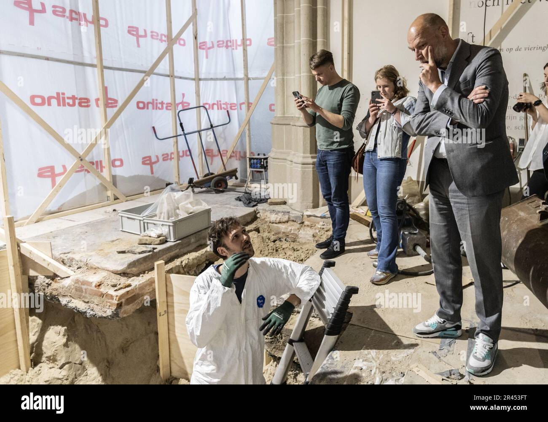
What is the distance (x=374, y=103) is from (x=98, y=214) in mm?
4966

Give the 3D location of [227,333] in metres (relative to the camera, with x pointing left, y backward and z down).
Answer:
(0.27, -2.64, 0.72)

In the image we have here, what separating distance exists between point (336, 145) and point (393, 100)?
0.77 m

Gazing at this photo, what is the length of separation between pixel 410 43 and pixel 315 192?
13.3ft

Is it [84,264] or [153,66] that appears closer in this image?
[84,264]

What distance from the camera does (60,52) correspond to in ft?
21.7

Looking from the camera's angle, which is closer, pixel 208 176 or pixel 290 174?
pixel 290 174

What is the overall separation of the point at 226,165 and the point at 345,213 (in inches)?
225

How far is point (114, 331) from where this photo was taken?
5070 millimetres

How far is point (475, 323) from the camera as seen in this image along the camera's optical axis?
2.94 m

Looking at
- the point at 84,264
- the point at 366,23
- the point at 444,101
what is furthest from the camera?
the point at 366,23

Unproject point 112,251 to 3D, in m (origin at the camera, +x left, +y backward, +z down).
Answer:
(1.81, -5.03, 0.45)

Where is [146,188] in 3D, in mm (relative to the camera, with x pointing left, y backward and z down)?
(2340, -8234, -418)

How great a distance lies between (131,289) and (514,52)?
16.4 feet

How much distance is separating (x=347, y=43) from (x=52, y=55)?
4218 mm

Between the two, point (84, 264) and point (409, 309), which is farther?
point (84, 264)

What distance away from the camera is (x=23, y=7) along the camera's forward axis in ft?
19.9

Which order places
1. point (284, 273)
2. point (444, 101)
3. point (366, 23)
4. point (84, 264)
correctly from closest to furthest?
point (444, 101), point (284, 273), point (84, 264), point (366, 23)

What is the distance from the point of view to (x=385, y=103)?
326 cm

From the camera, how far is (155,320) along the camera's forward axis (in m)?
5.05

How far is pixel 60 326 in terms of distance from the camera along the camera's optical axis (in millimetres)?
5164

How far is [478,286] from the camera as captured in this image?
2.36m
